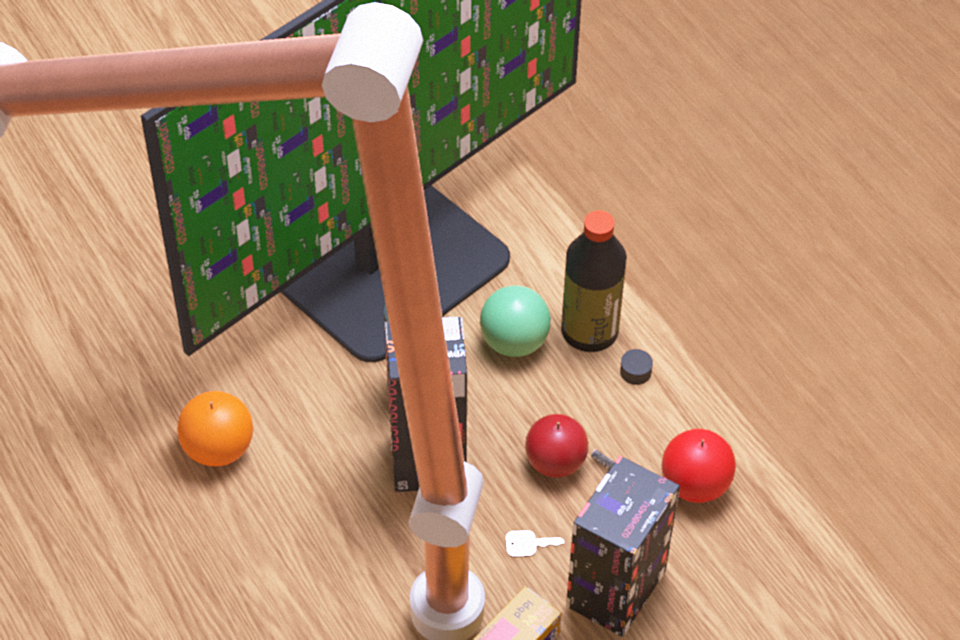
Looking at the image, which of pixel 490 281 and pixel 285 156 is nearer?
pixel 285 156

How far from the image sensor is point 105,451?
6.565 ft

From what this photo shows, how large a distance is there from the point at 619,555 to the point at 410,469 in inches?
10.50

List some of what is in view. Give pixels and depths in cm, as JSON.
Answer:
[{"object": "ball", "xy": [515, 321], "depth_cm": 202.4}, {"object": "bottle", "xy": [593, 285], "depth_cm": 199.4}]

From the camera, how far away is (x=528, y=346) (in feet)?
6.689

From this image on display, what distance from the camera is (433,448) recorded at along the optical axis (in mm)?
1636

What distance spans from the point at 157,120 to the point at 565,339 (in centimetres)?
57.3

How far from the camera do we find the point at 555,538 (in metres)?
1.940

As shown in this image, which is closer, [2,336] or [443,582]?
[443,582]

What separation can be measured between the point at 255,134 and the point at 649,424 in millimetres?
518

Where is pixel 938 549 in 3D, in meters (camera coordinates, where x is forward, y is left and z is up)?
(2.842, -0.660, -0.330)

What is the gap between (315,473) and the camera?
1.987m

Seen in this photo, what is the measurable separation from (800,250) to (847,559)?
130.7cm

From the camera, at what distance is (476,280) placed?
83.81 inches

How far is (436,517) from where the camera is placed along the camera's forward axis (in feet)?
5.586

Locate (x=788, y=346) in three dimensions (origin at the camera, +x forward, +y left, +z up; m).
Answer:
(3.063, -0.479, -0.041)

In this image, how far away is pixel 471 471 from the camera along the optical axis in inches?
68.12

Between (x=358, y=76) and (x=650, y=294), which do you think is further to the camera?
(x=650, y=294)
